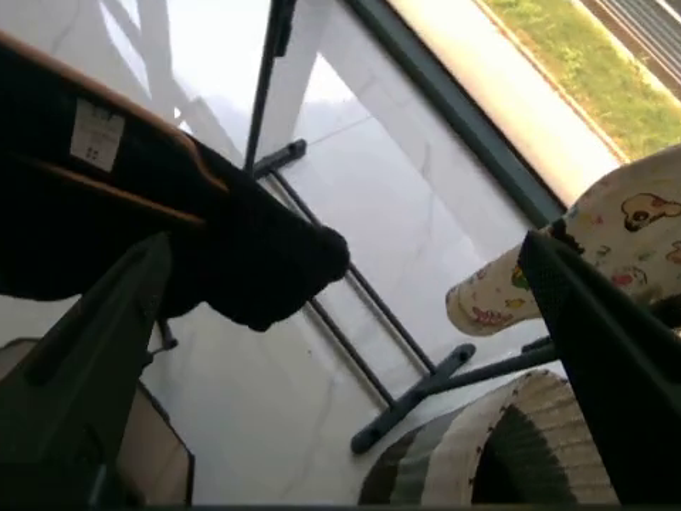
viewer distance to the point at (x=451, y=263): 110.1cm
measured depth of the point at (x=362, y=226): 108.5cm
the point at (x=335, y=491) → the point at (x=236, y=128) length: 82.7cm
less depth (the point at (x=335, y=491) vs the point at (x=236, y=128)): the point at (x=335, y=491)
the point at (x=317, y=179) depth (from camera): 110.0cm
